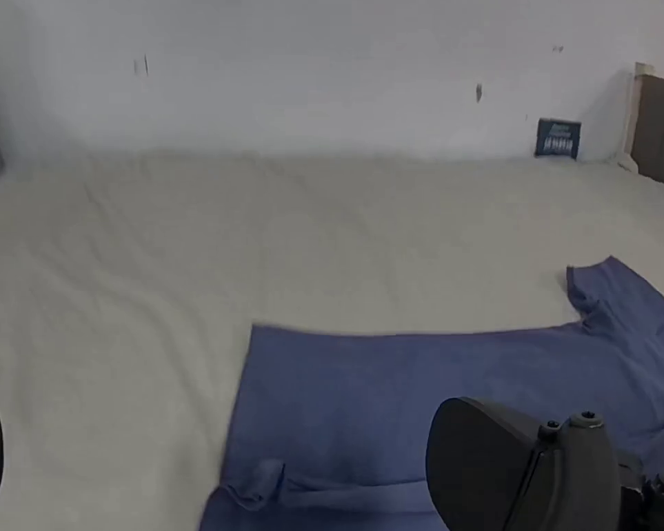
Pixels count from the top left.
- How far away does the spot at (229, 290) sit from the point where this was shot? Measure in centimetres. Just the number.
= 49.4
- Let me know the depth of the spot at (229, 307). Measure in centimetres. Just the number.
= 46.8
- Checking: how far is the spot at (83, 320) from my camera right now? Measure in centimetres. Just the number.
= 40.9
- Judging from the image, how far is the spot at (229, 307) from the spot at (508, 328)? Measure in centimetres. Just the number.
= 34.6
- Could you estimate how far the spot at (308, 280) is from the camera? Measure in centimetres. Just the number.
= 53.1
